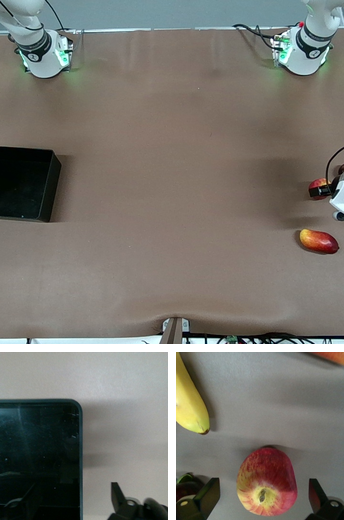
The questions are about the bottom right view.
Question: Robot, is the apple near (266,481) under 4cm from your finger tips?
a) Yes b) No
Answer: a) Yes

